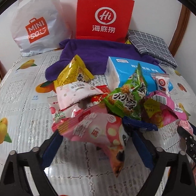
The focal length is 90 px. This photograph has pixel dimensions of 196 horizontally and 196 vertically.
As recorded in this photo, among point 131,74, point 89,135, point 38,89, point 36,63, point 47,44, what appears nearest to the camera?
point 89,135

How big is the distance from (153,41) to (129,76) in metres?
0.507

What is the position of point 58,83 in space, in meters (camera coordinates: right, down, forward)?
(-0.080, -0.032, 0.176)

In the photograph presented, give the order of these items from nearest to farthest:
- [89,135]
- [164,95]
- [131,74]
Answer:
[89,135] < [164,95] < [131,74]

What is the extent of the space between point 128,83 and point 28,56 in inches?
16.26

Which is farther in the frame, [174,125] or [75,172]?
[174,125]

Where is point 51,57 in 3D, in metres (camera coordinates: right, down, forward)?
(-0.166, -0.149, 0.280)

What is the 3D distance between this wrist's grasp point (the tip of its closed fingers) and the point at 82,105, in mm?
44

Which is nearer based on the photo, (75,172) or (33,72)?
(75,172)

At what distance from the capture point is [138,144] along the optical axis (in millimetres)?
82

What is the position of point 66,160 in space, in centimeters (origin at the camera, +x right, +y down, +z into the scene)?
(-4.5, 8.9, 10.5)

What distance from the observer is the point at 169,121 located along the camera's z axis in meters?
0.127

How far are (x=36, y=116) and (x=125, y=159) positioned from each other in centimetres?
17.0

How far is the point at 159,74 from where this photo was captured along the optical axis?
144mm

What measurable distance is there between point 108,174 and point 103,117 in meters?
0.090

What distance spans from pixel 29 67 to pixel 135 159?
0.370 metres

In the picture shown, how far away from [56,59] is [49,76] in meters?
0.111

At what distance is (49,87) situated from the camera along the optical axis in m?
0.190

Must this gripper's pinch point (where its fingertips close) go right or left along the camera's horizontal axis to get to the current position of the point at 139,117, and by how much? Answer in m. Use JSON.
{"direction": "right", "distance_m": 0.059}

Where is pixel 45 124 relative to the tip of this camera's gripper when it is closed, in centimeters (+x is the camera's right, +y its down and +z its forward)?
(-8.9, 0.0, 0.9)

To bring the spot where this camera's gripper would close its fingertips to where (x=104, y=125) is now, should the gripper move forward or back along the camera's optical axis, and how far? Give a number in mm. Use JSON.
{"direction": "back", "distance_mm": 38}

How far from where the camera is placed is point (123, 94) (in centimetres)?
12.3

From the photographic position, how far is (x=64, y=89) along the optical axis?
146 mm

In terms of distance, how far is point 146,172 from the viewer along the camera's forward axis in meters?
0.101

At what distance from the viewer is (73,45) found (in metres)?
0.306

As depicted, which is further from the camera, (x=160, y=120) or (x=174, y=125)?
(x=174, y=125)

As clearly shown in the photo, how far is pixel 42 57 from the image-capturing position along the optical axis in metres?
0.279
